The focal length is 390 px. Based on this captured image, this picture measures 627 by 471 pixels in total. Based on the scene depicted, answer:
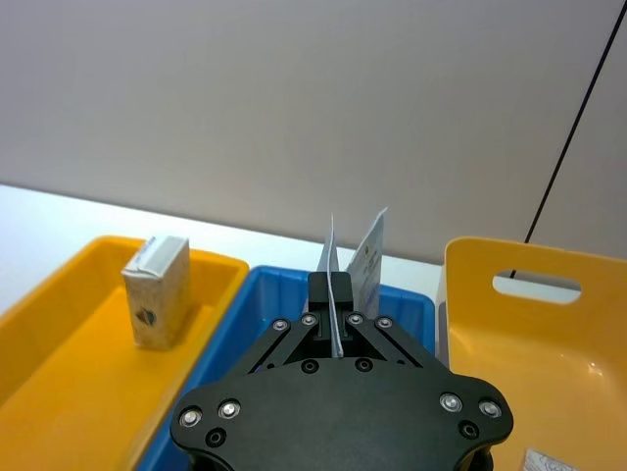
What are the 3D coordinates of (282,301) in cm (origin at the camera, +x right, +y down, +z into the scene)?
(-3.2, 6.7, 38.5)

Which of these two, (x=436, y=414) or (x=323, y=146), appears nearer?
(x=436, y=414)

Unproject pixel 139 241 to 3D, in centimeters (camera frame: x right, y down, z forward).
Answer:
(-18.4, 0.8, 40.1)

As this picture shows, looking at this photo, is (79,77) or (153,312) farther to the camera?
(79,77)

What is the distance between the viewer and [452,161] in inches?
17.01

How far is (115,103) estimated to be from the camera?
1.615 ft

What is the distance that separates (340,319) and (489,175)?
1.128ft

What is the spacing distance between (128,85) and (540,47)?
0.46 metres

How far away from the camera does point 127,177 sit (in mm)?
556

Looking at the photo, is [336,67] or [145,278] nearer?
[145,278]

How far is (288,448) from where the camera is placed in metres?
0.09

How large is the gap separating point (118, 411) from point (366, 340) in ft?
0.90

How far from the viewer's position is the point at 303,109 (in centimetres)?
43.9

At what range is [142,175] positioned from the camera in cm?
54.8

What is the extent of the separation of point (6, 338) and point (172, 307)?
0.12m

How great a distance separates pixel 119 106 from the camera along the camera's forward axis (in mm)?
493

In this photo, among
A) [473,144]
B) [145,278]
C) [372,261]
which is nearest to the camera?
[372,261]

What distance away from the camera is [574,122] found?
38.3 centimetres

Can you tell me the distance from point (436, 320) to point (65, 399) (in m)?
0.32

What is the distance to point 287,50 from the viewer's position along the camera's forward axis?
1.334 ft

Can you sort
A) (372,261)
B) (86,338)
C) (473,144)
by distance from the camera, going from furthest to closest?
(473,144) > (86,338) > (372,261)

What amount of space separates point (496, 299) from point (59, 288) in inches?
16.08

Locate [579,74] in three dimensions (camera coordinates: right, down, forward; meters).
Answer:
(0.248, -0.150, 0.357)
